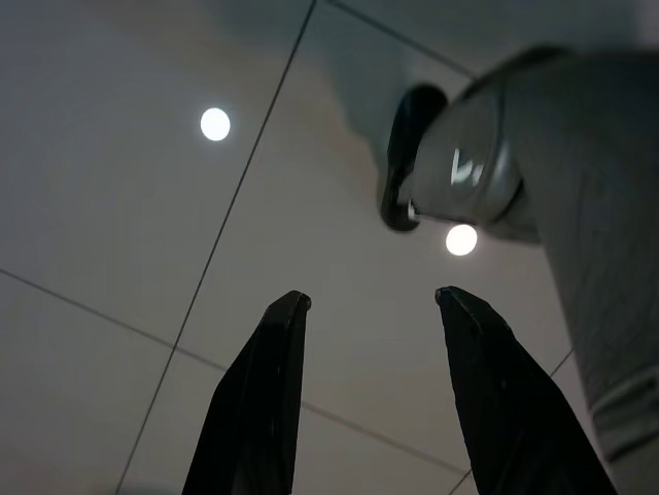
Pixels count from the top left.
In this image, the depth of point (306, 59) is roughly 55 centimeters.
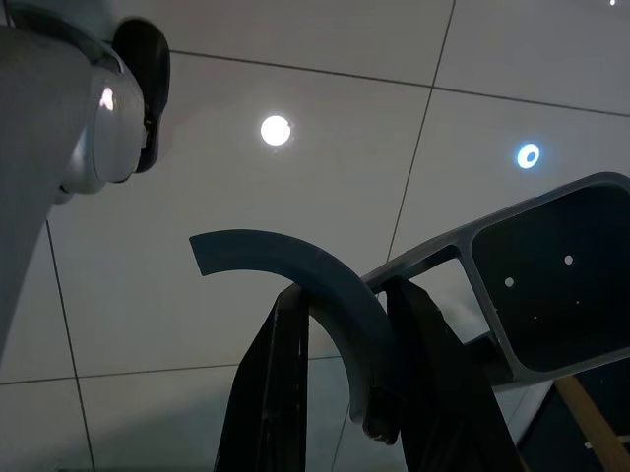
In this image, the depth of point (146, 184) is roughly 62 centimeters.
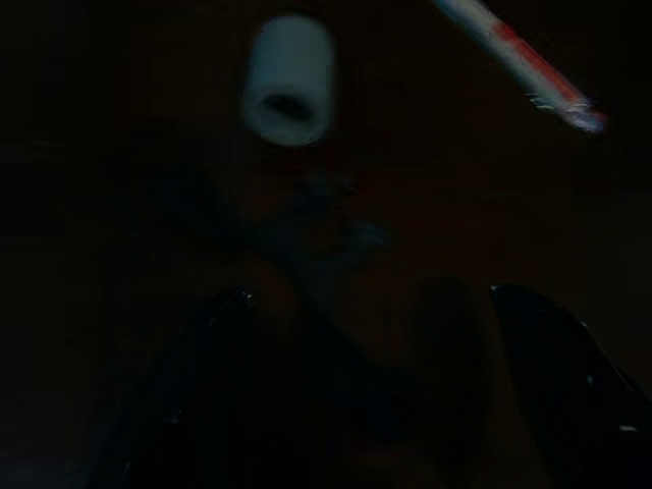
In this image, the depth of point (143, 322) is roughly 10 centimeters.
